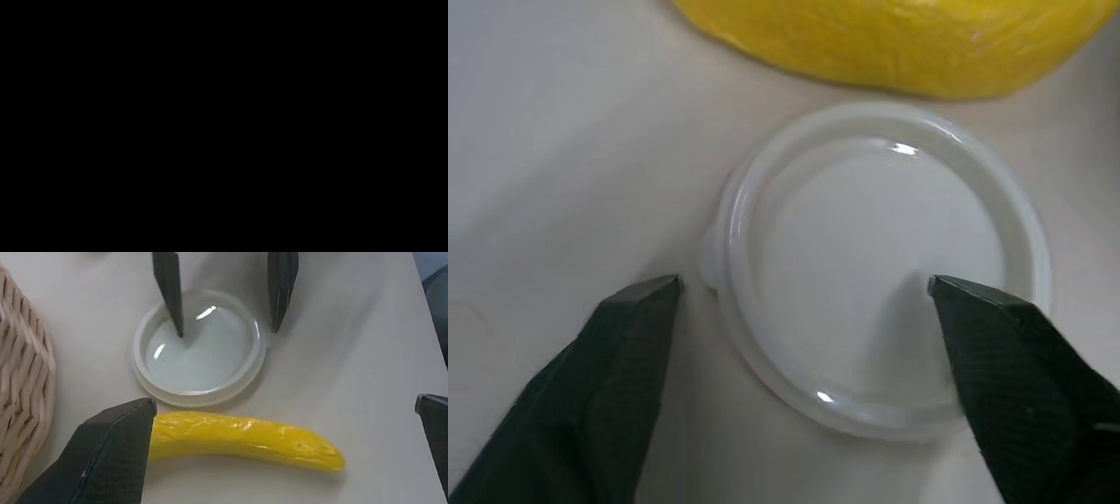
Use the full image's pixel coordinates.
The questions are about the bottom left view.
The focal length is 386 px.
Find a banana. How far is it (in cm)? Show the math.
Position in the image: (243, 439)
Opposite edges: (247, 457), (249, 417)
Apparent size = sqrt((249 - 247)**2 + (457 - 417)**2) = 40 px
True size ~ 2.1 cm
Distance from the camera = focal length * true size / apparent size = 386 * 2.1 / 40 = 20.3 cm
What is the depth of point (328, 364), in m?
0.240
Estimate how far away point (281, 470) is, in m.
0.210
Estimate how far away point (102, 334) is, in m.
0.268
